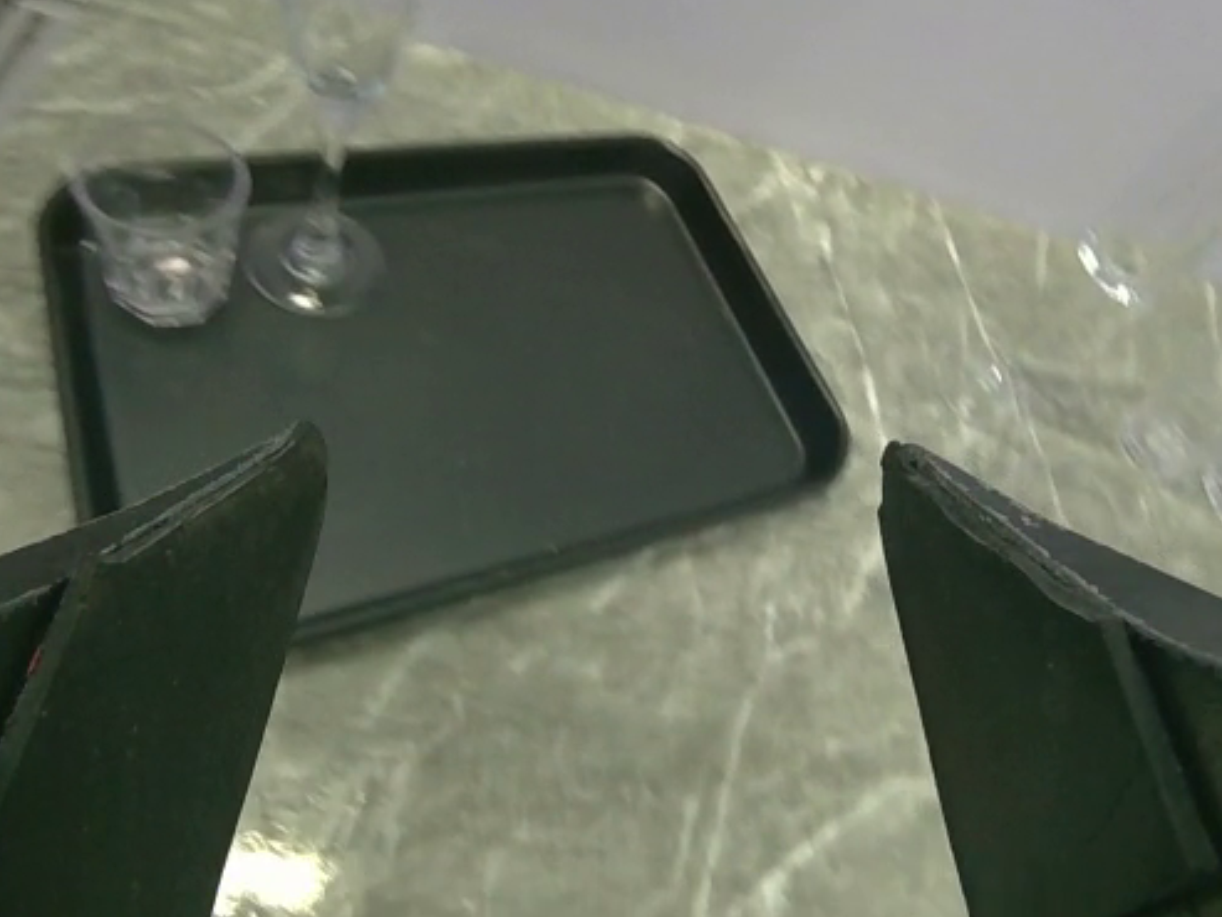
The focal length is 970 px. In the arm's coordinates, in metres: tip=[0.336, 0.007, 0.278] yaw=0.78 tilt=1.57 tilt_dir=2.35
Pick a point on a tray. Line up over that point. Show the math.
Tray: pixel (573, 380)
Spot straight below the gripper: (380, 836)
Error right in the picture ~ 0.058 m
Error up in the picture ~ 0.212 m
Picture right, in the arm's axes = (cos(yaw), sin(yaw)) = (cos(0.78), sin(0.78)) = (0.711, 0.703)
Picture up, in the arm's axes = (-sin(yaw), cos(yaw)) = (-0.703, 0.711)
Move = error right * picture right + error up * picture up = 0.058 * (0.711, 0.703) + 0.212 * (-0.703, 0.711) = (-0.108, 0.192) m
New position = tip + move = (0.336, 0.007) + (-0.108, 0.192) = (0.228, 0.199) m
Distance to move = sqrt((-0.108)**2 + 0.192**2) = 0.220 m
Lined up before moving (within 0.02 m)? 0.220 >= 0.02, so no
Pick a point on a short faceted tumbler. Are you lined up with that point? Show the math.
Short faceted tumbler: pixel (159, 187)
Spot straight below the gripper: (380, 836)
Error right in the picture ~ -0.147 m
Error up in the picture ~ 0.245 m
Picture right, in the arm's axes = (cos(yaw), sin(yaw)) = (cos(0.78), sin(0.78)) = (0.711, 0.703)
Picture up, in the arm's axes = (-sin(yaw), cos(yaw)) = (-0.703, 0.711)
Move = error right * picture right + error up * picture up = -0.147 * (0.711, 0.703) + 0.245 * (-0.703, 0.711) = (-0.277, 0.071) m
New position = tip + move = (0.336, 0.007) + (-0.277, 0.071) = (0.059, 0.078) m
Distance to move = sqrt((-0.277)**2 + 0.071**2) = 0.286 m
Lined up (within 0.02 m)? 0.286 >= 0.02, so no
